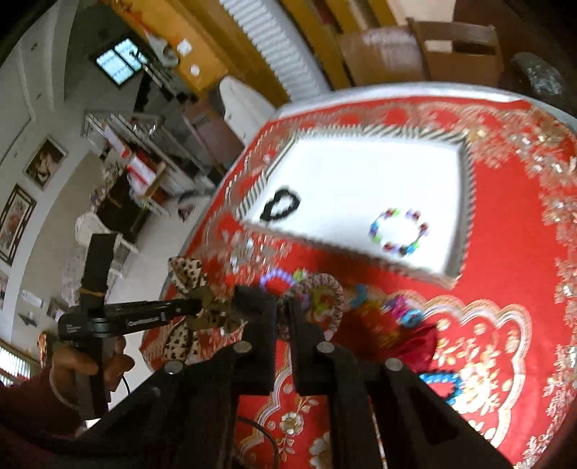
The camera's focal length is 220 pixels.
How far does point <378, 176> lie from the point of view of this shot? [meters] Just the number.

0.291

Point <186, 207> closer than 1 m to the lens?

no

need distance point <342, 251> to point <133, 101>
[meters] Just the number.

4.932

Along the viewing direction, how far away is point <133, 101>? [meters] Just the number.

2.953

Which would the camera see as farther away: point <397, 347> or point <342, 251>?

point <342, 251>

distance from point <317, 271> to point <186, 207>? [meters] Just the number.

2.434

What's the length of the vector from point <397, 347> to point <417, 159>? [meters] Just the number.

0.266

